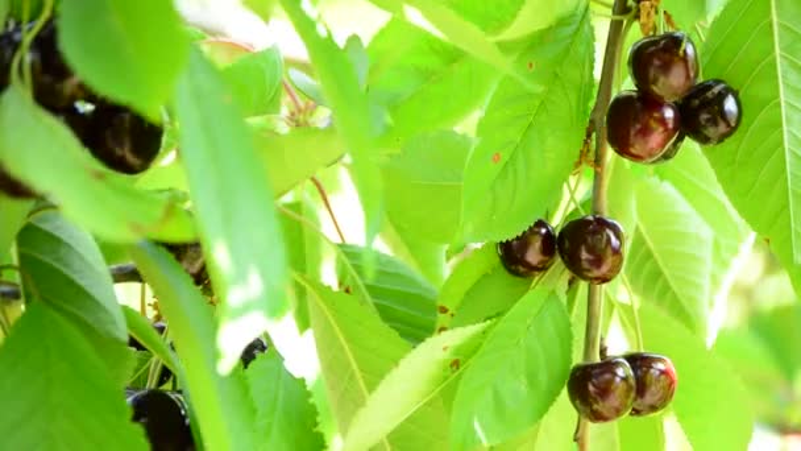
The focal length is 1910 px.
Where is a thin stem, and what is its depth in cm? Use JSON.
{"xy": [328, 209], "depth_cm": 79.7}
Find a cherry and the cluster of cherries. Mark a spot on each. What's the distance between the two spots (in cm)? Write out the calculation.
Cherry: pixel (116, 136), depth ≈ 48.0 cm
Cluster of cherries: pixel (668, 102), depth ≈ 68.7 cm
Difference in the image plane ≈ 16.9 cm
Depth difference = 68.7 - 48.0 = 20.7 cm
Straight-line distance = √(difference in the image plane² + depth difference²) = √(16.9² + 20.7²) = 26.7 cm
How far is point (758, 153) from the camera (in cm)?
68.1
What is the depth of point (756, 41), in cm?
68.3
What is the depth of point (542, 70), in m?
0.680
